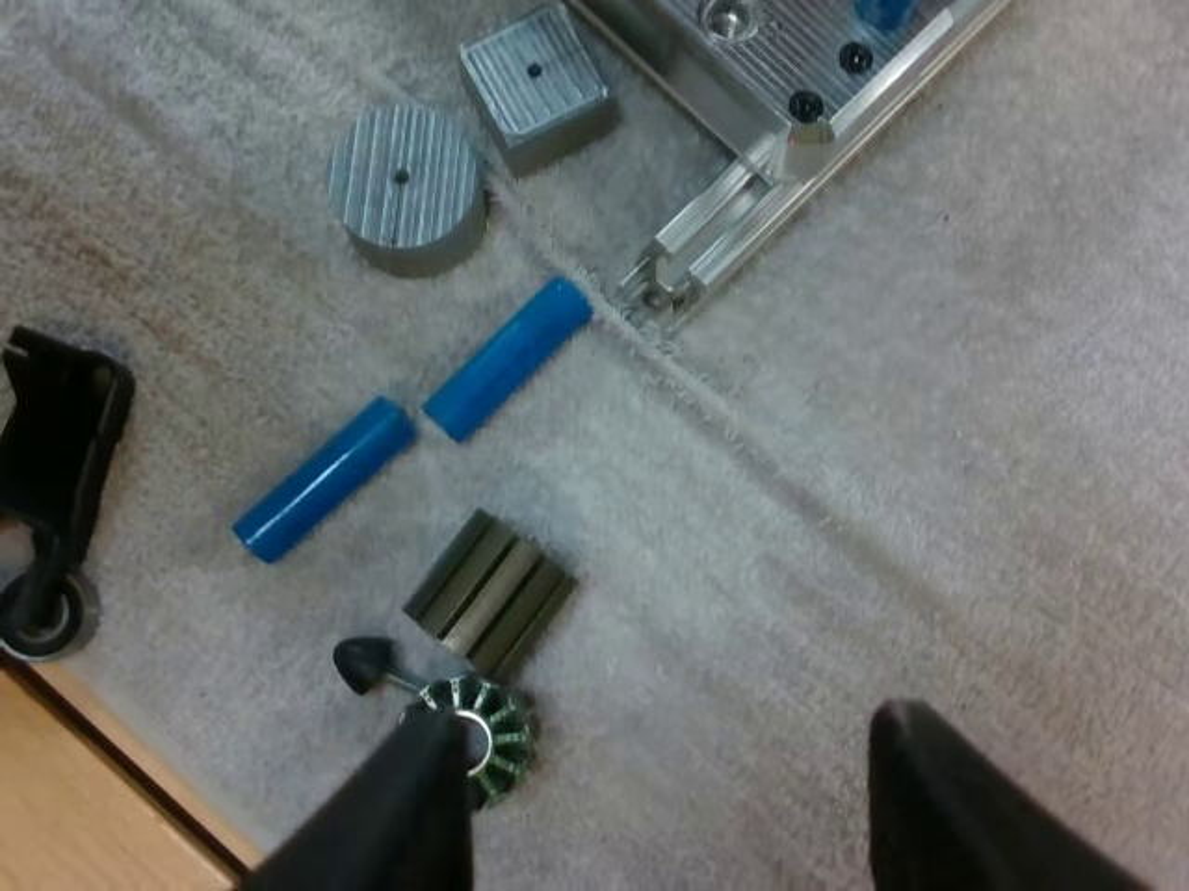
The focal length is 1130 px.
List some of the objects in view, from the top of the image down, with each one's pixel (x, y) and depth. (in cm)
- metal tray: [796, 90], 34.2 cm
- square metal block: [541, 97], 37.1 cm
- ribbed metal block: [404, 182], 36.8 cm
- blue cylinder: [537, 331], 37.1 cm
- blue cylinder: [381, 431], 36.7 cm
- black bracket with roller: [62, 433], 36.6 cm
- ribbed metal block: [491, 594], 33.7 cm
- green metal gear: [504, 723], 33.0 cm

